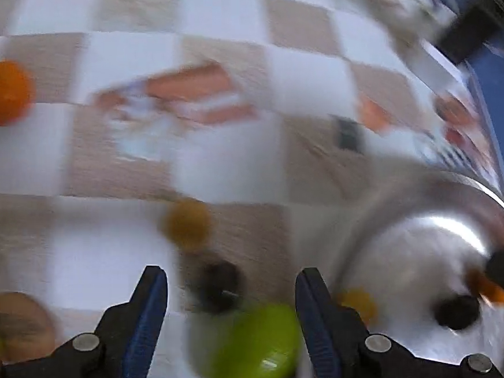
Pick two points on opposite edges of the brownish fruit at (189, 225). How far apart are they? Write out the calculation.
True size ≈ 2.5 cm
Opposite edges: (161, 225), (211, 225)
Size in pixels = 211 - 161 = 50 px
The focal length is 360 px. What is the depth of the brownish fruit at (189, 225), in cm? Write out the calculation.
Depth = focal length * true size / size in pixels = 360 * 2.5 / 50 = 18.0 cm
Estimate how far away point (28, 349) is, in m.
0.152
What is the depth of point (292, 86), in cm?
24.3
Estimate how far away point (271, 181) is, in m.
0.215
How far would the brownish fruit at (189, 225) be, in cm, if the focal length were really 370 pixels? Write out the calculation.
Depth = focal length * true size / size in pixels = 370 * 2.5 / 50 = 18.5 cm
